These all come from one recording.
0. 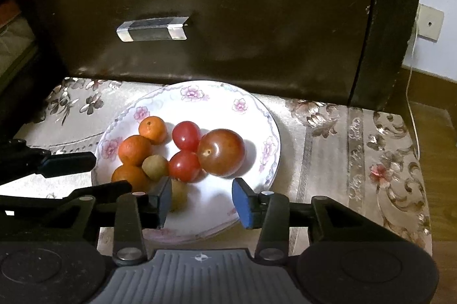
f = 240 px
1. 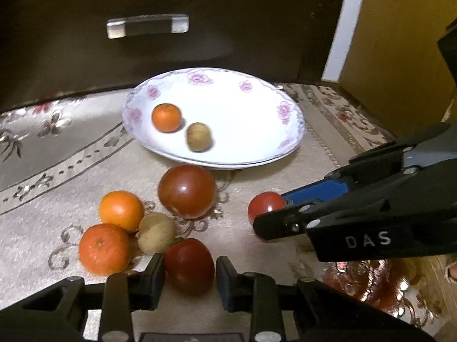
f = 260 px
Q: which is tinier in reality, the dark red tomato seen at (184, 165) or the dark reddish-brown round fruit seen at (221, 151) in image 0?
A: The dark red tomato
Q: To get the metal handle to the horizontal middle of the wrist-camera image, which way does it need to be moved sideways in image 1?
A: Right
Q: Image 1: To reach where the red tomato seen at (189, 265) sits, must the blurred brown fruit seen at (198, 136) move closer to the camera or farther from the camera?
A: Closer
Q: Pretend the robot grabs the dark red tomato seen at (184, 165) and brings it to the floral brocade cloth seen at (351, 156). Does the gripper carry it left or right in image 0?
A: Right
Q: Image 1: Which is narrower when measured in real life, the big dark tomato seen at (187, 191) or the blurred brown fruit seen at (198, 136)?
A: The blurred brown fruit
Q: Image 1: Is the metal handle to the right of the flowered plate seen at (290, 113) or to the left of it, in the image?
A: Left
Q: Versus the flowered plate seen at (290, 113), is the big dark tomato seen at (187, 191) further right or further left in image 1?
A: Left
